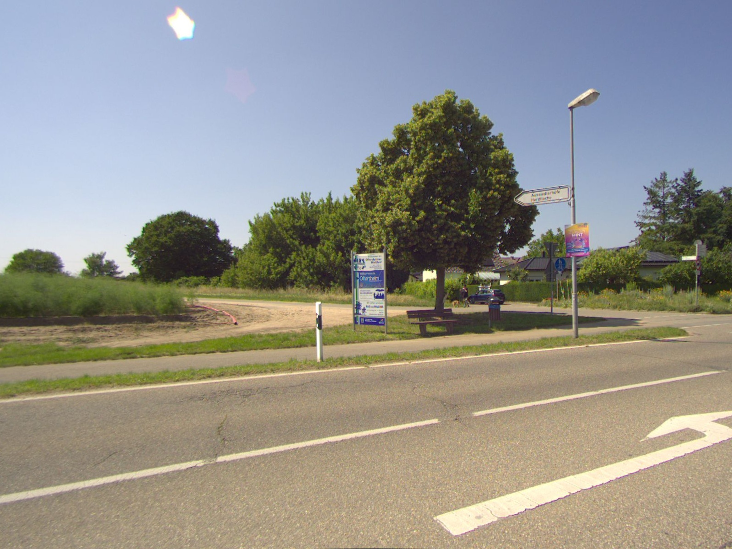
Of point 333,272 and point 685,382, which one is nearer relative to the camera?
point 685,382

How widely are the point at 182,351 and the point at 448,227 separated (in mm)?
10668

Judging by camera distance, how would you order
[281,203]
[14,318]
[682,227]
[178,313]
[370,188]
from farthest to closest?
1. [682,227]
2. [281,203]
3. [370,188]
4. [178,313]
5. [14,318]

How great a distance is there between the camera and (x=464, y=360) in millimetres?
8114

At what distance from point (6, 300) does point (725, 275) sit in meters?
48.7

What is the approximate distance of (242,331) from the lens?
13.9 m

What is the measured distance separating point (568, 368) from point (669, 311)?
17954 millimetres

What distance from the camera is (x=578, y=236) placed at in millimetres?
11954

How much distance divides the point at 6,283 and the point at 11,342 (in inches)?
195

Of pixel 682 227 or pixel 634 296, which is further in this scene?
pixel 682 227

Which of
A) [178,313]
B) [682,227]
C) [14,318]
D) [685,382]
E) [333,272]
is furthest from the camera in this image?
[682,227]

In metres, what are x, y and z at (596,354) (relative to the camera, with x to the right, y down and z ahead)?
(4.52, 1.51, 8.71)

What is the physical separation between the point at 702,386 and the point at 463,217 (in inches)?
488

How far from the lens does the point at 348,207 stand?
5182cm

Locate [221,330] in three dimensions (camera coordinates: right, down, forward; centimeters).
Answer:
(-486, 183, 1533)

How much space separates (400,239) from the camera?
16.8m

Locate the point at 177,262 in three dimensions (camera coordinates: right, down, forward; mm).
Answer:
(-30778, -1800, 74319)

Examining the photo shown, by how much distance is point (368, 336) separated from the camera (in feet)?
45.9

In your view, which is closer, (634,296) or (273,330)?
(273,330)

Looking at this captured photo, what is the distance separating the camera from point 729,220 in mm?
72654

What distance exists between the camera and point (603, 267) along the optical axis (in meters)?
40.2

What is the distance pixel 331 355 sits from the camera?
915 cm

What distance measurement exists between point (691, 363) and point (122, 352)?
12012mm
